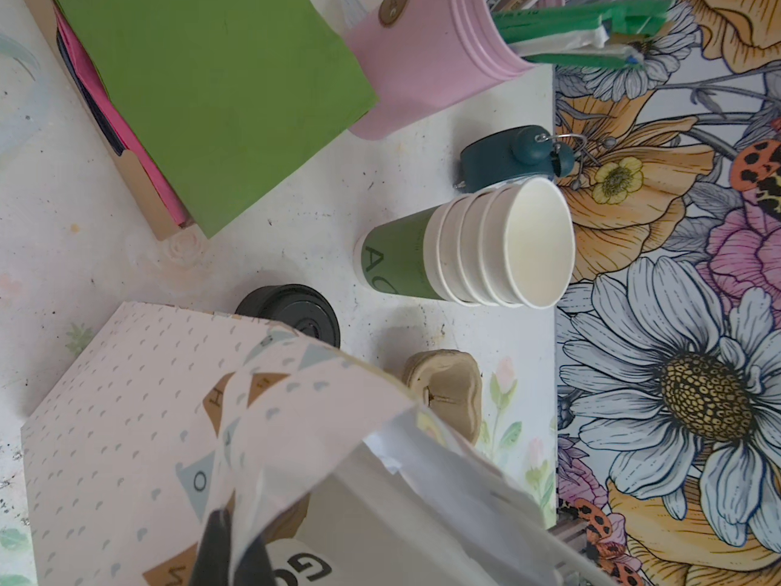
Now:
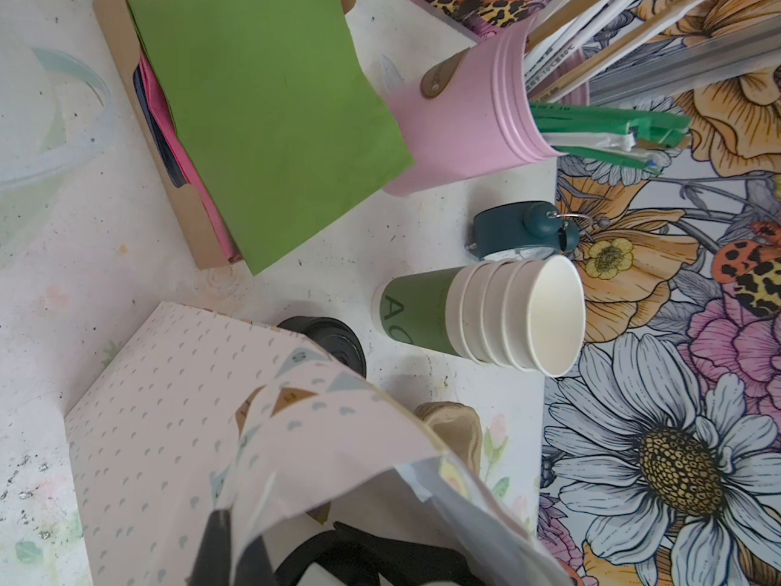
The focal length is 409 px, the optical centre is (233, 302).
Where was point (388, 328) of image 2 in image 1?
[371, 280]
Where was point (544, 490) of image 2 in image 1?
[563, 431]
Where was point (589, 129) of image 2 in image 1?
[558, 30]
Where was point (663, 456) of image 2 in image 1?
[686, 383]
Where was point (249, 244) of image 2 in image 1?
[200, 207]
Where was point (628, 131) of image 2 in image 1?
[599, 25]
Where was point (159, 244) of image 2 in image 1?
[113, 219]
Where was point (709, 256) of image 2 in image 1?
[727, 163]
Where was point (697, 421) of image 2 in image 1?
[721, 343]
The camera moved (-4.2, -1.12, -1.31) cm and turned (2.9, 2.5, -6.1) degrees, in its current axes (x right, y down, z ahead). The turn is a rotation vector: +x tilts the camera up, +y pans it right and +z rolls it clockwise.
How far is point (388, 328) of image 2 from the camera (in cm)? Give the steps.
Match in image 1: (371, 280)
Lens distortion: small
With the camera's turn undone = (371, 280) rotated by (-2.9, -2.5, 6.1) degrees = (352, 314)
Disparity in x = 352 − 388 = -36 px
Pixels from centre = 352 − 233 = 119 px
Depth = (focal length × move right − pixels from centre × move ahead) ÷ disparity = (409 × (-4.2) − 119 × (-1.31)) ÷ (-36) = (-1717.8 − (-155.89)) ÷ (-36) = -1561.91 ÷ (-36) = 43.4 cm
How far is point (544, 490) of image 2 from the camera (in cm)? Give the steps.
Match in image 1: (563, 431)
Lens distortion: small, but non-square pixels can throw off triangulation
Depth ≈ 69.0 cm
